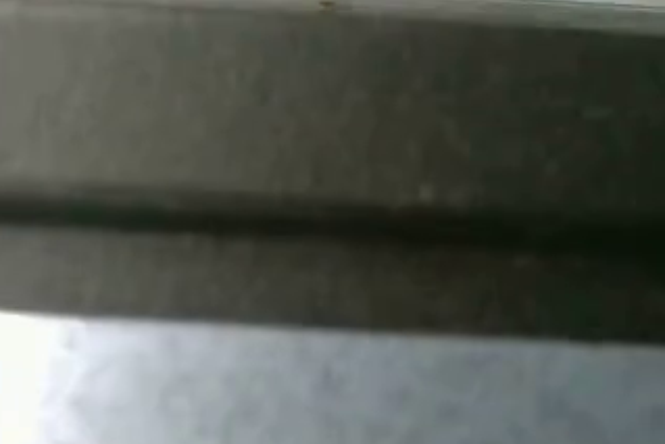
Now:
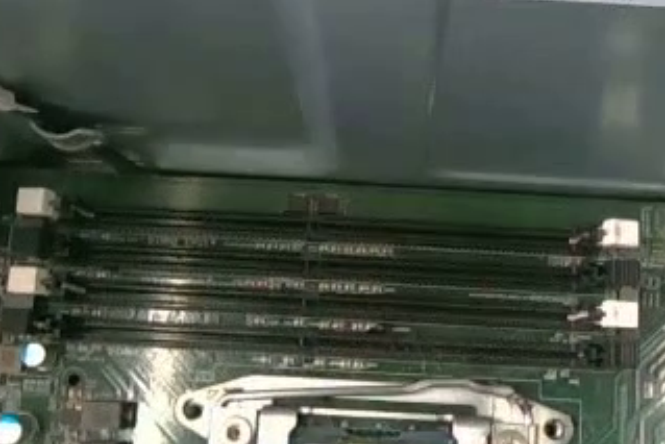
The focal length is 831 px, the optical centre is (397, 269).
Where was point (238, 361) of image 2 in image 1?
out of view
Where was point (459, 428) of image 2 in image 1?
out of view
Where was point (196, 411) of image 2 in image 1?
out of view
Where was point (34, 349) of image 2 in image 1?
out of view
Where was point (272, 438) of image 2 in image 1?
out of view
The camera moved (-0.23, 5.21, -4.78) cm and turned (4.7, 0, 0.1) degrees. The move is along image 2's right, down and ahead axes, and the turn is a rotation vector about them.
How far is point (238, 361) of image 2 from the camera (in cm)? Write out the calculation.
Same point in image 1: out of view, so can't triangulate
Depth: about 21.7 cm
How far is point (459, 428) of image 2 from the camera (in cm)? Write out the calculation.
Same point in image 1: out of view, so can't triangulate
Depth: about 20.8 cm
